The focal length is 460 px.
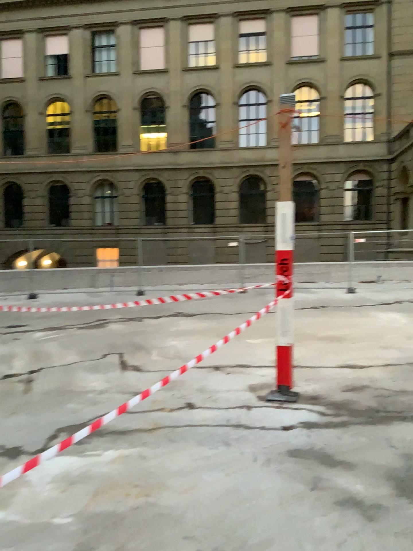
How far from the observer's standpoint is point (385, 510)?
2635 mm

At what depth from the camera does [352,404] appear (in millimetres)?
4375

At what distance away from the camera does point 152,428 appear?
156 inches

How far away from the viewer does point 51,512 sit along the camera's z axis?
9.02 feet

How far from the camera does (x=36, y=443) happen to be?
3.74m

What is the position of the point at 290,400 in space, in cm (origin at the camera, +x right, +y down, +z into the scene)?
(84, 129, 452)

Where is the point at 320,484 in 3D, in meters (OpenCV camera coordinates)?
(0.73, 1.37, 2.92)

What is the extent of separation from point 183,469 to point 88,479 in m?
0.65

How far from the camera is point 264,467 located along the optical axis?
10.4 feet

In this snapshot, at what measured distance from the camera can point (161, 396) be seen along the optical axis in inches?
188

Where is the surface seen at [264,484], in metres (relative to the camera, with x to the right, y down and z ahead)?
(0.38, 1.39, 2.95)

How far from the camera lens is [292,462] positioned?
323 cm

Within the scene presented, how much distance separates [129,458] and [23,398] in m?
1.85

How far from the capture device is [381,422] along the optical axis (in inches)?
155
